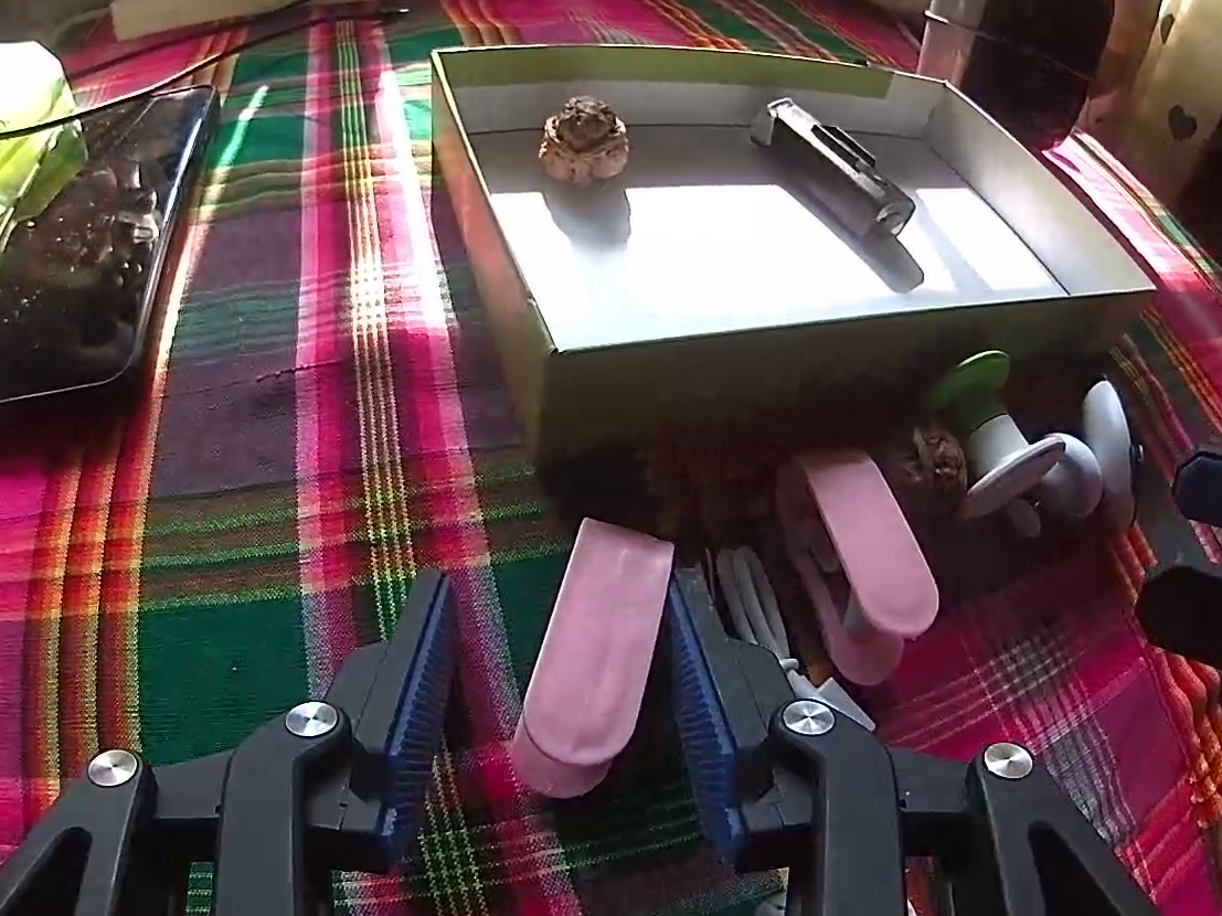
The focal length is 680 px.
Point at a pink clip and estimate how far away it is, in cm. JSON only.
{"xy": [590, 679], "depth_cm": 10.2}
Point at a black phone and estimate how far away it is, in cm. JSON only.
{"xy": [62, 300], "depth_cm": 15.5}
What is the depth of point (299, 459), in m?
0.15
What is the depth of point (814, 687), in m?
0.12
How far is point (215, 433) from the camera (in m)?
0.15
